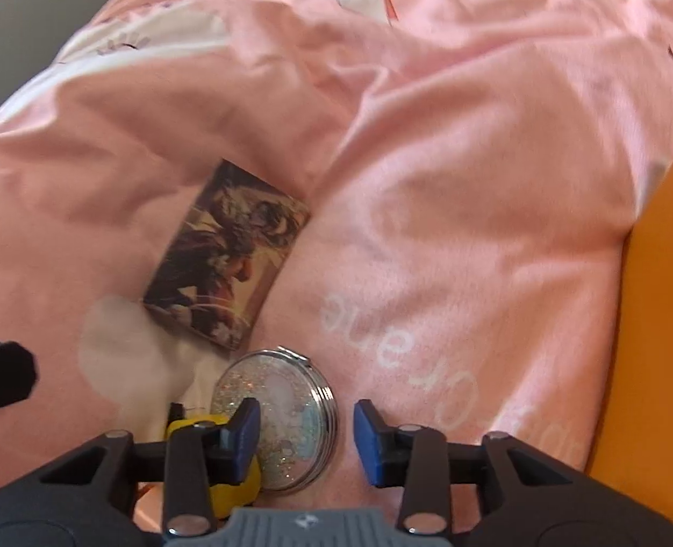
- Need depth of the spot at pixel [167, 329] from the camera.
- Somewhere near 198 millimetres.
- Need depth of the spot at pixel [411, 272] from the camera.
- Somewhere near 171 millimetres.
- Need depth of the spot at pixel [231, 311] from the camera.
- Somewhere near 196 millimetres.
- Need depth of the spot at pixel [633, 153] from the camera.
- Somewhere near 172 millimetres.
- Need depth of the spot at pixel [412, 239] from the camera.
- Somewhere near 176 millimetres.
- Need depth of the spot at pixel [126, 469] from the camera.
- Somewhere near 68 millimetres.
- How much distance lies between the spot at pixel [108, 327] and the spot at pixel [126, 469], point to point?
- 127 millimetres
